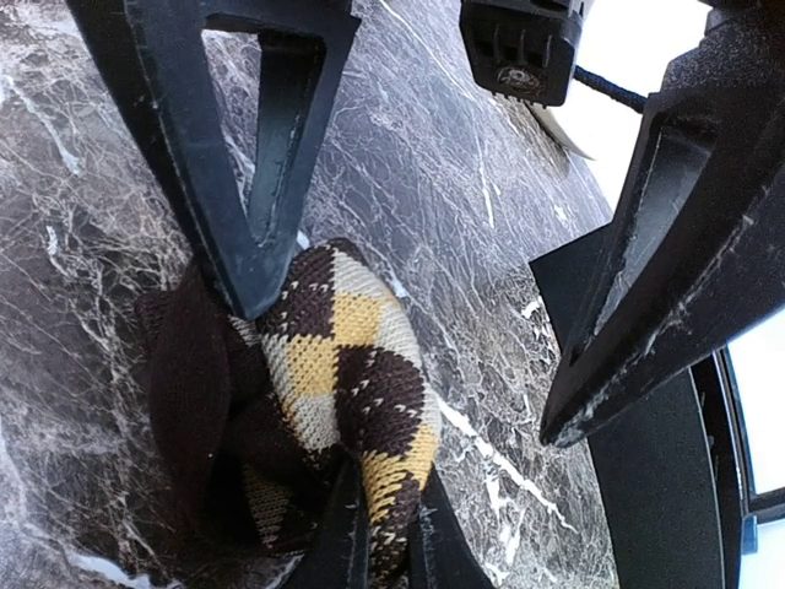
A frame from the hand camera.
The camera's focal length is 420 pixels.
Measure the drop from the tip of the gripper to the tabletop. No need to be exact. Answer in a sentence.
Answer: The drop is 3 centimetres.
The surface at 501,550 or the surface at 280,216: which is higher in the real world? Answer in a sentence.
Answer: The surface at 280,216 is higher.
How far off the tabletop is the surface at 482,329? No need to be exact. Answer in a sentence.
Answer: Its height is 0 centimetres.
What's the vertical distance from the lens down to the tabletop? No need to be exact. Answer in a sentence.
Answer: The camera is at 11 centimetres.
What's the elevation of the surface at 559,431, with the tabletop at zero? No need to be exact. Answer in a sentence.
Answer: Its height is 8 centimetres.
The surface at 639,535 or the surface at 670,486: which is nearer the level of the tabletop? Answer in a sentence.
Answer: The surface at 639,535 is lower.
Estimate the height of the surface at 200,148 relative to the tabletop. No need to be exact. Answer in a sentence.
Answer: Its height is 6 centimetres.
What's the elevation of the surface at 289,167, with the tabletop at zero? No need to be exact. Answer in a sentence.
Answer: It's 5 centimetres up.
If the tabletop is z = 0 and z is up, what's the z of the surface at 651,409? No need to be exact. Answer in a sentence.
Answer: It's 5 centimetres up.
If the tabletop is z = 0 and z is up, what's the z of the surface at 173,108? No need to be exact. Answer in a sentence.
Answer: Its height is 6 centimetres.
